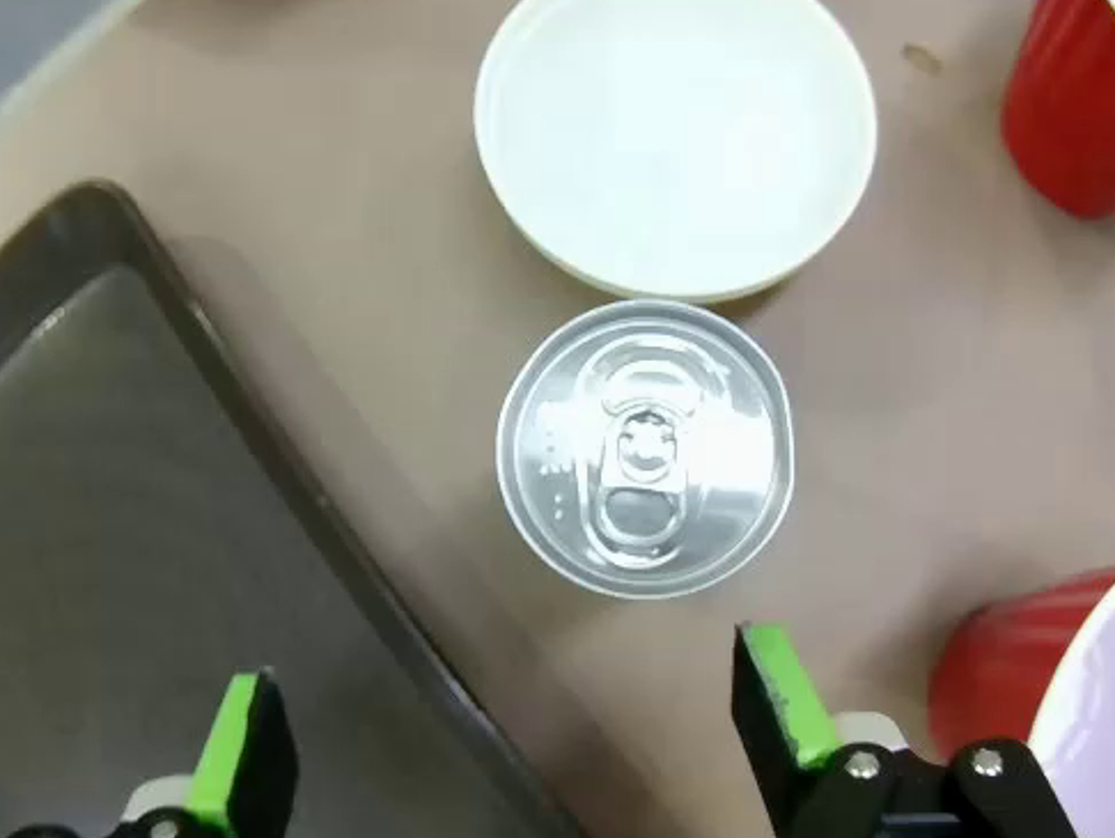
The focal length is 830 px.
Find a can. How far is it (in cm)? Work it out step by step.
Pixel: (643, 425)
Edges: (644, 301), (644, 598)
Span in pixels = 598 - 301 = 297 px
Real span ~ 4.9 cm
Depth = focal length * real span / span in pixels = 830 * 4.9 / 297 = 13.7 cm
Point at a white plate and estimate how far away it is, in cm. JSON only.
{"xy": [675, 111], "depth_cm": 21.4}
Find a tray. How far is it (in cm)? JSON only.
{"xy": [1, 627], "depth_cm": 26.2}
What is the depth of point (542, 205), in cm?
21.3
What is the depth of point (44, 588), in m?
0.26
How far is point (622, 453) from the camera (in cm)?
13.3
